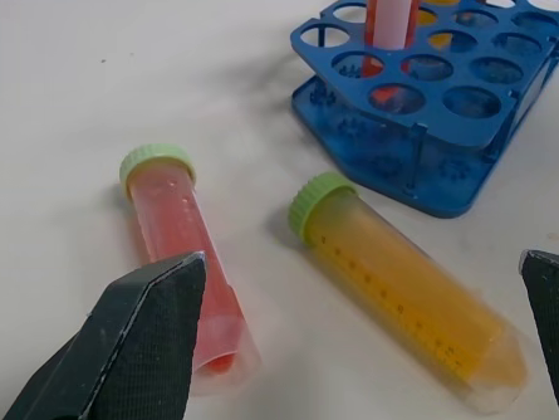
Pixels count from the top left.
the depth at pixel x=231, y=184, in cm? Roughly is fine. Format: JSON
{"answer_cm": 25}
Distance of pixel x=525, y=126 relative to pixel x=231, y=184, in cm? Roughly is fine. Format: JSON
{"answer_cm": 18}
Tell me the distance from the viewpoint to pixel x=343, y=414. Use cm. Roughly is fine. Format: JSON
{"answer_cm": 17}
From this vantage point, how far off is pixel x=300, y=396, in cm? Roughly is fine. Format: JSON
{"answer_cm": 17}
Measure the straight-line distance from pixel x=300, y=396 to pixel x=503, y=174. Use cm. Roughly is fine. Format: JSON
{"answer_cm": 16}
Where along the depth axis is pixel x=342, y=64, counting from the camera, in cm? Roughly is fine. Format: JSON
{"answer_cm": 26}
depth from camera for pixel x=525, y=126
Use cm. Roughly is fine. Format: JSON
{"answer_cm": 28}
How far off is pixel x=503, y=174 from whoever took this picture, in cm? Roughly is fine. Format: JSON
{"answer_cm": 25}
